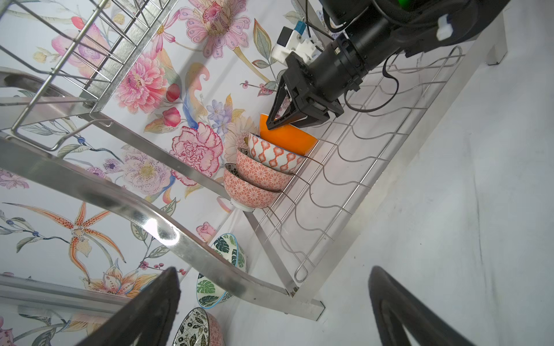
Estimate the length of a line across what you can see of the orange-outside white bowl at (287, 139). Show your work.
True size ≈ 9.6 cm
Opposite edges: (259, 125), (313, 147)
Size in the image = √((313 − 259)² + (147 − 125)²) = 58 px
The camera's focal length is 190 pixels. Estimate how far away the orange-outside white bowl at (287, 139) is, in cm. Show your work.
Depth = focal length × true size / size in the image = 190 × 9.6 / 58 = 31.4 cm
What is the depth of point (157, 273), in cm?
56.9
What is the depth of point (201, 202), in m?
0.55
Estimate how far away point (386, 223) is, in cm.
24.3
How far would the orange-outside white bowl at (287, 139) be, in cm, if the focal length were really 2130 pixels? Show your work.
Depth = focal length × true size / size in the image = 2130 × 9.6 / 58 = 352.6 cm
